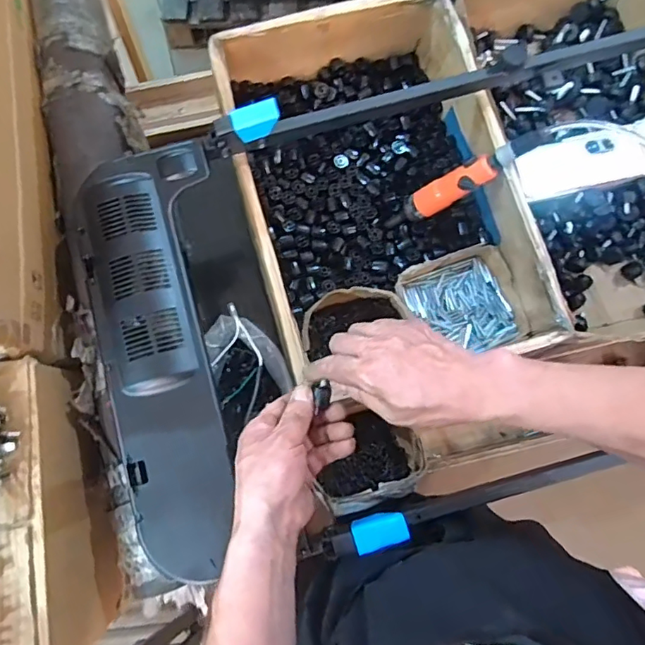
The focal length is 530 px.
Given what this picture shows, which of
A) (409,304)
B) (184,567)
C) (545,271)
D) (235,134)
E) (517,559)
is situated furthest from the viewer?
(409,304)

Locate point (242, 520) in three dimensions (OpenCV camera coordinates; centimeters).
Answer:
(-7.0, 16.8, 44.8)

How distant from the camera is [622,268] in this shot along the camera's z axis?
2.812ft

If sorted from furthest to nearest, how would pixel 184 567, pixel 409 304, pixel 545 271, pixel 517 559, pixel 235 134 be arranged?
pixel 409 304 > pixel 545 271 > pixel 235 134 > pixel 184 567 > pixel 517 559

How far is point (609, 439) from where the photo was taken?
1.397ft

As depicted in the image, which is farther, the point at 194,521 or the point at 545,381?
the point at 194,521

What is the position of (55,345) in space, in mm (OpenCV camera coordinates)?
(-326, 27, 615)

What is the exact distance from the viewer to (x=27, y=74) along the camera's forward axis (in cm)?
63.7

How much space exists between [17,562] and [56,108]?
21.53 inches

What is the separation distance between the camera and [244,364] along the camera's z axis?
687mm

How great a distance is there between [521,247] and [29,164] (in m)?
0.628

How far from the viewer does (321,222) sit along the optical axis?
0.811 m

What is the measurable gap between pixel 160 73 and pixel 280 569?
1.736 m

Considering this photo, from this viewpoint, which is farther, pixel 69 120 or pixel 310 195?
pixel 310 195

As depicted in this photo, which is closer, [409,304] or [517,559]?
[517,559]

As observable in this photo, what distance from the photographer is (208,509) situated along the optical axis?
54.3 centimetres

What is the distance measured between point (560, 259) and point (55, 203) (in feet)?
2.416

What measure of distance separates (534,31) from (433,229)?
0.438 m

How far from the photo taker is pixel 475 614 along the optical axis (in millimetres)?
367

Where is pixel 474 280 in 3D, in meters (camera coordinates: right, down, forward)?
(0.223, -0.064, 0.815)

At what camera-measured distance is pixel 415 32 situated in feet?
2.813

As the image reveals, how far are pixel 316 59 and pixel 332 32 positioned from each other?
7.8 centimetres

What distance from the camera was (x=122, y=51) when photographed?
126.5 centimetres
